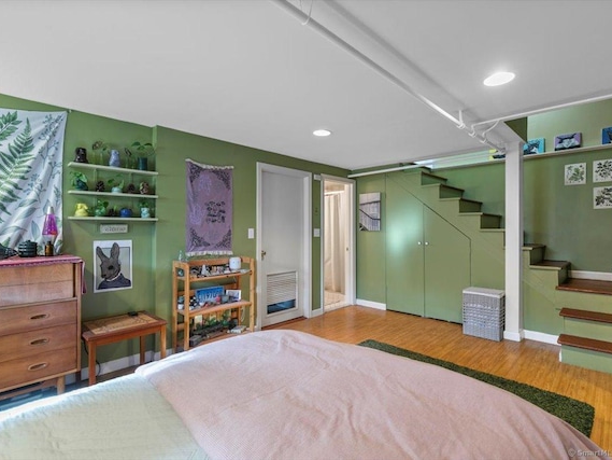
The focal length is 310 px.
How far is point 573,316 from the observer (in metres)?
2.84

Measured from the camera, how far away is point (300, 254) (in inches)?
176

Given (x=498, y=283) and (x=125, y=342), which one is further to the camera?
(x=498, y=283)

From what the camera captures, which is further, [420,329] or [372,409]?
[420,329]

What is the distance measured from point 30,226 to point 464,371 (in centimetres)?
369

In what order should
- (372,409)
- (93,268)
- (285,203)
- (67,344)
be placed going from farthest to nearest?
1. (285,203)
2. (93,268)
3. (67,344)
4. (372,409)

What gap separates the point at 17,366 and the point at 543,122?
232 inches

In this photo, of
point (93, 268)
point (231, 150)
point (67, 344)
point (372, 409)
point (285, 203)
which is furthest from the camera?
point (285, 203)

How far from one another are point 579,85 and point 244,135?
280 cm

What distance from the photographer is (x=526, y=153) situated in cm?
401

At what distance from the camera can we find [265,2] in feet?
4.42

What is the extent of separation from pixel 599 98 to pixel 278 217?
3.29 metres

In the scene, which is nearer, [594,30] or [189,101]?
[594,30]

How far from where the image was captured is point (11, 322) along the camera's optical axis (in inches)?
81.1

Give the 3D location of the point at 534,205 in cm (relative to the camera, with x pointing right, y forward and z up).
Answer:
(303, 399, 33)

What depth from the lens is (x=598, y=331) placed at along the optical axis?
9.04ft

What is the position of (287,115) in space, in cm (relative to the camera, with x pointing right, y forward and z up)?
(-15, 269, 98)

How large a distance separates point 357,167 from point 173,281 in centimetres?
317

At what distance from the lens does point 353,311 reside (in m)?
4.75

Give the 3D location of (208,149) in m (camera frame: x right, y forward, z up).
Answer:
(-1.04, 3.37, 0.86)

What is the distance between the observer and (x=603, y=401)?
6.99 feet

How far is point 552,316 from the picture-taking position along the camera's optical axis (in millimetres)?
3264

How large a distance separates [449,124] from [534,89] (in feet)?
2.48
